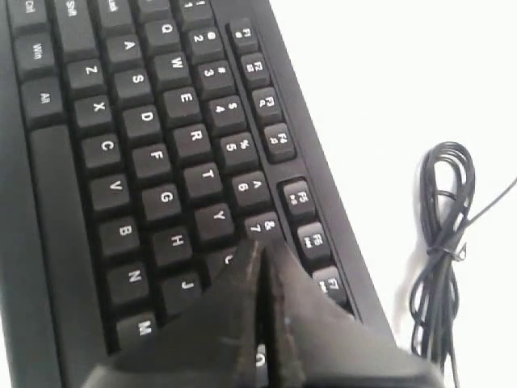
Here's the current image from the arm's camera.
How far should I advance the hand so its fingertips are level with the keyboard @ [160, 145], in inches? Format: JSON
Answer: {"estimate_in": 2.7}
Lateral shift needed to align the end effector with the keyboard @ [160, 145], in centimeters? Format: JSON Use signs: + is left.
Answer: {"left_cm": 4.3}
